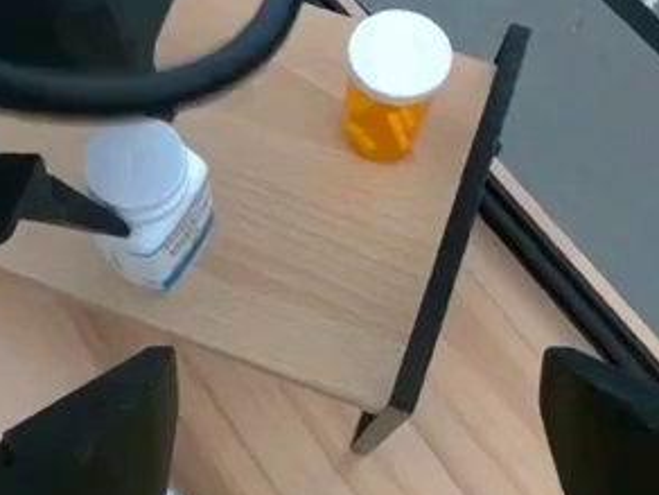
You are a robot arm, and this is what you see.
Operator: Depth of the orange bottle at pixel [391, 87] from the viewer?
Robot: approx. 31.0 centimeters
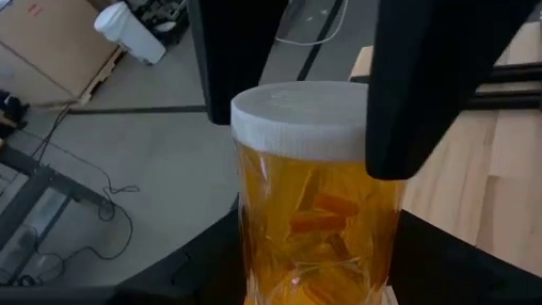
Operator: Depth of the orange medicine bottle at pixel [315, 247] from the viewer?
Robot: approx. 7.7 centimeters
